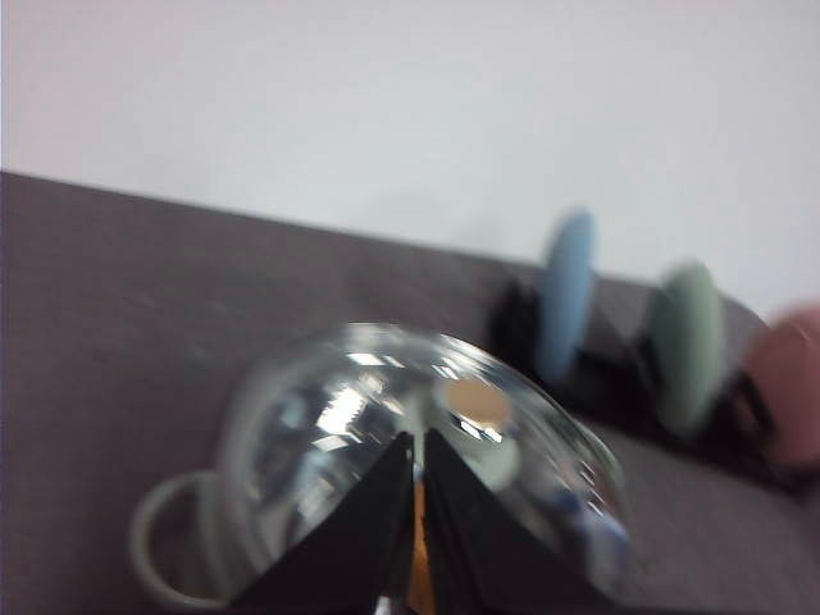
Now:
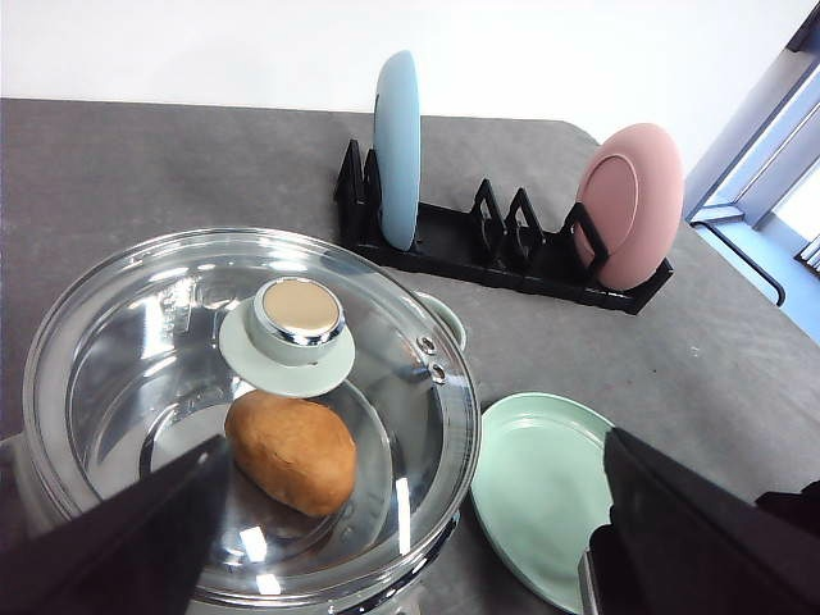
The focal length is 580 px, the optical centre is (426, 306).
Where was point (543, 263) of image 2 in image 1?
[701, 426]
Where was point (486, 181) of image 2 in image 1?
[649, 338]
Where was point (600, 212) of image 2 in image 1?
[771, 386]
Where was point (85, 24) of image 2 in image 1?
[315, 162]
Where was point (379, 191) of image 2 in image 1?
[541, 328]
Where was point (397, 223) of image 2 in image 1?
[553, 361]
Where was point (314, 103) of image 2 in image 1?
[483, 247]
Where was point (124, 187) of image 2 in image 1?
[316, 293]
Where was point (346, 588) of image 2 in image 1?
out of view
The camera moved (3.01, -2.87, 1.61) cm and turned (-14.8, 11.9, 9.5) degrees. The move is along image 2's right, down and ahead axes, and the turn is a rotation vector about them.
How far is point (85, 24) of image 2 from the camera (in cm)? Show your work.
Same point in image 1: (315, 162)
Lens distortion: small
With the camera's turn undone = (315, 162) rotated by (14.8, -11.9, -9.5) degrees = (122, 6)
Disparity in x = 122 - 85 = 37 px
Pixels from centre = 122 - 426 = -304 px
Depth = (focal length * move right - pixels from centre * move ahead) / disparity = (580 * 3.01 - (-304) * 1.61) / 37 = (1745.8 - (-489.44)) / 37 = 2235.24 / 37 = 60.4 cm
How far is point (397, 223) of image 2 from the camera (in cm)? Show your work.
Same point in image 1: (553, 361)
Lens distortion: small
With the camera's turn undone = (553, 361) rotated by (14.8, -11.9, -9.5) degrees = (426, 199)
Disparity in x = 426 - 397 = 29 px
Pixels from centre = 426 - 426 = 0 px
Depth = (focal length * move right - pixels from centre * move ahead) / disparity = (580 * 3.01 - 0 * 1.61) / 29 = (1745.8 - 0) / 29 = 1745.8 / 29 = 60.2 cm
